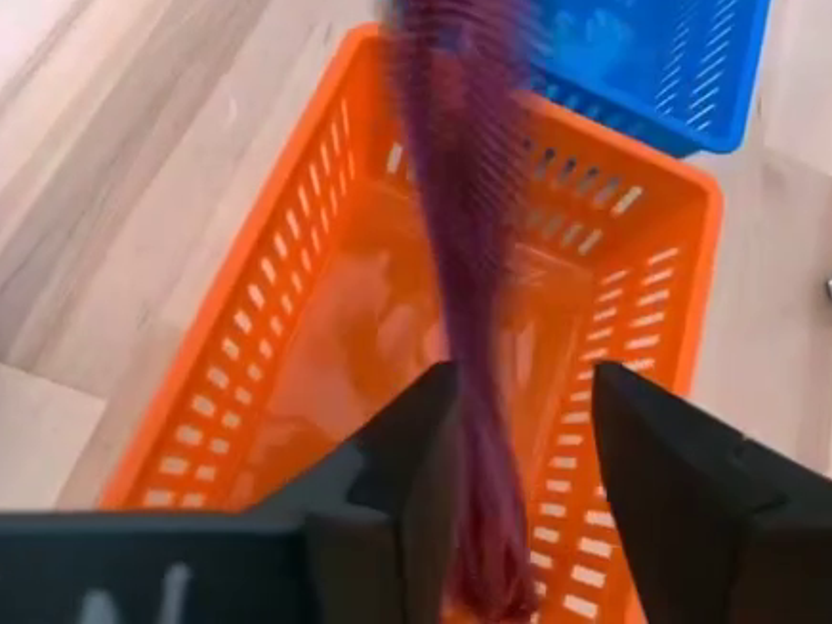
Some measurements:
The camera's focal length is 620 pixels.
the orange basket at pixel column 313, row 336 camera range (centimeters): 18.7
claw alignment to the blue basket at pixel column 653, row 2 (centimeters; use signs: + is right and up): [6.8, 8.1]
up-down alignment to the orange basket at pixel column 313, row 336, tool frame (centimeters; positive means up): -2.3
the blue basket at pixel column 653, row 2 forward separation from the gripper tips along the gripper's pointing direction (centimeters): 20.1
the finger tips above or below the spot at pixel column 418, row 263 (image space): below
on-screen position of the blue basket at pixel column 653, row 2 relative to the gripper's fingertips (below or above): above
